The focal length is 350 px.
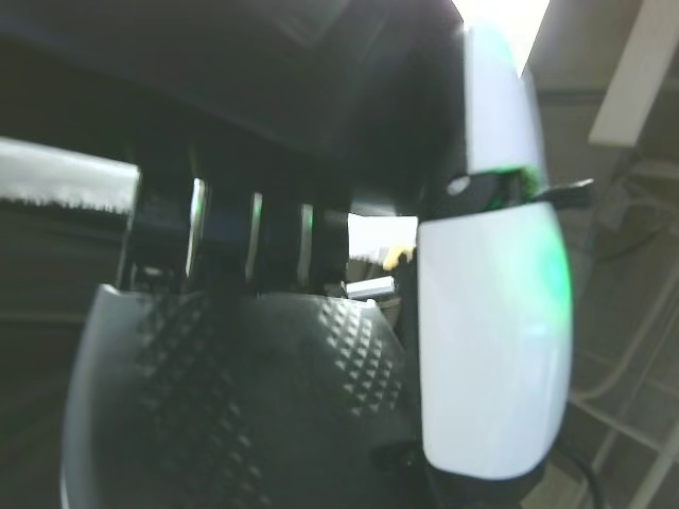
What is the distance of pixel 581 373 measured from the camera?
2.022 m

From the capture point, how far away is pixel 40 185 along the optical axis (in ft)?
1.149

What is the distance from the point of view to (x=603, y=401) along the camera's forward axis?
194.2 centimetres

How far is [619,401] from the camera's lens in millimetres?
1897

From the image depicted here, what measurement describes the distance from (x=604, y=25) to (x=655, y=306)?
62.47 inches

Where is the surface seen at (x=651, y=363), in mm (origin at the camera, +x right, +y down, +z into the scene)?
(1600, 443, 1825)

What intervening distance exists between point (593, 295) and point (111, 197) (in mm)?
2314

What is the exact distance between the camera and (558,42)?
6.745 ft

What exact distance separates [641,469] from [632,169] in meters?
1.592

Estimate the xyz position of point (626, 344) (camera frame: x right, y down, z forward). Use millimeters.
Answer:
(1513, 353, 1899)

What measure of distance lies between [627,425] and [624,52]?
1.917 m

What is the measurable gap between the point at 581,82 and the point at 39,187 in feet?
8.342

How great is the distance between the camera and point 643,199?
6.028 feet

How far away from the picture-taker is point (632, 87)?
64.83 inches

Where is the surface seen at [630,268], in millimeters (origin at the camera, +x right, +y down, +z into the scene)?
(1529, -61, 1891)

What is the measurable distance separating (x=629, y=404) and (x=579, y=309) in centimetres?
56.3

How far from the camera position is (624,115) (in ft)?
5.483

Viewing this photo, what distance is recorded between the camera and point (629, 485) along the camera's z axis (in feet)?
5.899
